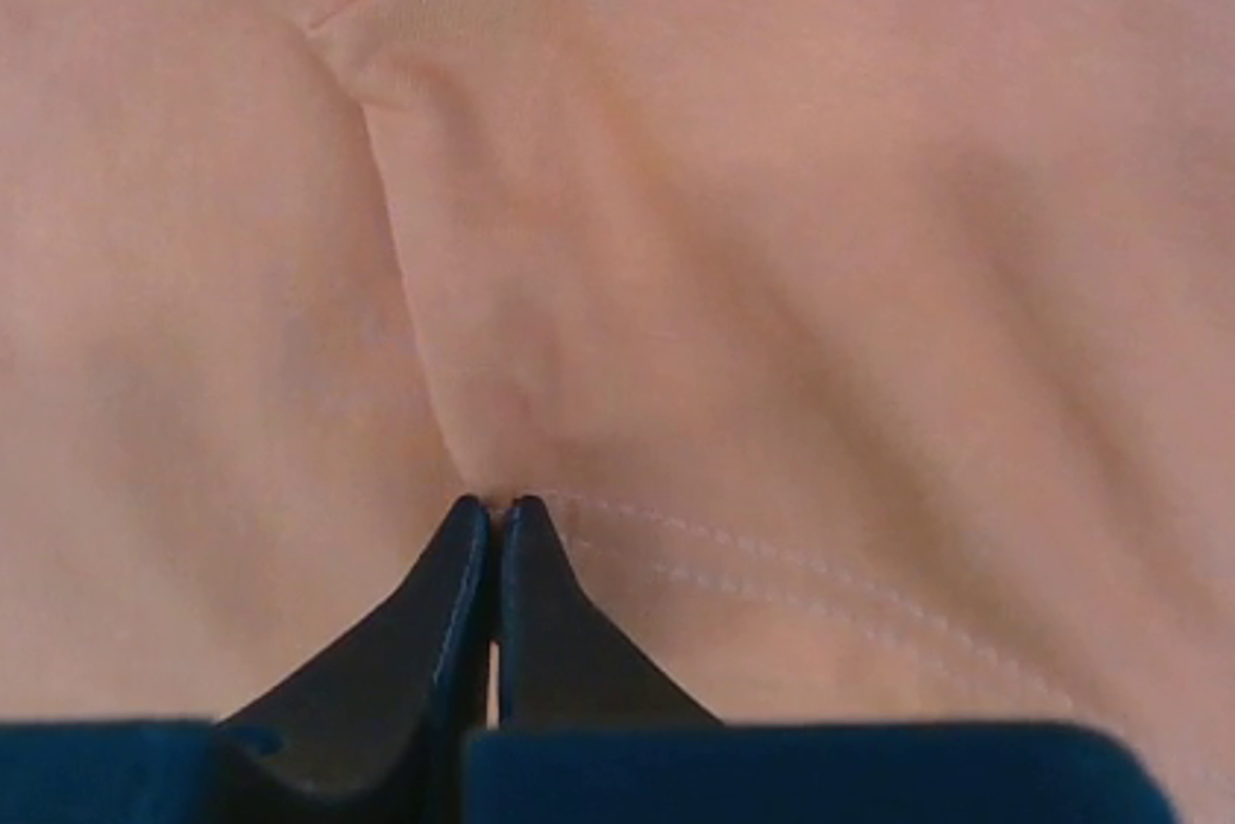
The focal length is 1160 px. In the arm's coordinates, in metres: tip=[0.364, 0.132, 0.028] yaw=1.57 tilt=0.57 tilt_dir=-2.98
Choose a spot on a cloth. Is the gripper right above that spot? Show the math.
Cloth: at (852, 130)
Spot straight below the gripper: (508, 491)
Gap right in the image ~ 0.043 m
Gap up in the image ~ 0.049 m
Image right, in the arm's axes = (cos(yaw), sin(yaw)) = (cos(1.57), sin(1.57)) = (0.001, 1.000)
Image up, in the arm's axes = (-sin(yaw), cos(yaw)) = (-1.000, 0.001)
Move = gap right * image right + gap up * image up = 0.043 * (0.001, 1.000) + 0.049 * (-1.000, 0.001) = (-0.049, 0.043) m
Goal = tip + move = (0.364, 0.132) + (-0.049, 0.043) = (0.315, 0.175) m
Length of the move = sqrt((-0.049)**2 + 0.043**2) = 0.065 m
Lined up (within 0.02 m)? 0.065 >= 0.02, so no
